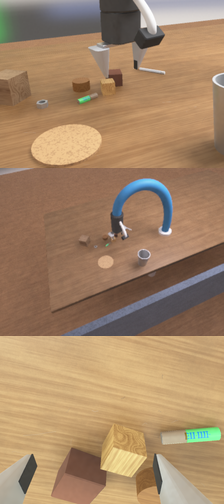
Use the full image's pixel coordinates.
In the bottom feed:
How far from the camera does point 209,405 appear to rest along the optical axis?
0.468ft

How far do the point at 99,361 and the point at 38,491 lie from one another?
6.77 inches

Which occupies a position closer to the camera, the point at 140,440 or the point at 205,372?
the point at 205,372

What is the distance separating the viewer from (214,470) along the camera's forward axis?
7.46 inches

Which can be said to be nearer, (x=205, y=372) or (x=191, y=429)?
(x=205, y=372)

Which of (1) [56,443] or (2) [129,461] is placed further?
(1) [56,443]

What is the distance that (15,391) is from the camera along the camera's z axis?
13.9cm

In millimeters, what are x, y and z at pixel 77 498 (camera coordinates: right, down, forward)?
(-31, 71, 173)

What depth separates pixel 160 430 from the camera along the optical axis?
15.9cm

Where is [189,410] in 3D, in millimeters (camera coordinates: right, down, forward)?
(58, -7, 146)

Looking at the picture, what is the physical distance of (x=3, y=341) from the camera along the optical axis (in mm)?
118

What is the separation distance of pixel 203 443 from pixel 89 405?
10.3 cm

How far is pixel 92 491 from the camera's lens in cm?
16.6

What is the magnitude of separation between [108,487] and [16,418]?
120 millimetres

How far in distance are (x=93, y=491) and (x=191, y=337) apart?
0.137 m

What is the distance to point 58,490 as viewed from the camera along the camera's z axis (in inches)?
6.51

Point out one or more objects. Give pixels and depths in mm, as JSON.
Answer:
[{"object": "battery", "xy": [190, 435], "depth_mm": 150}, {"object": "block", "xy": [79, 478], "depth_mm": 155}, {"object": "cylinder", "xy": [147, 488], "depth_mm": 175}, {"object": "cube", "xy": [123, 451], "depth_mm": 137}]

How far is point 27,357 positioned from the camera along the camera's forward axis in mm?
124
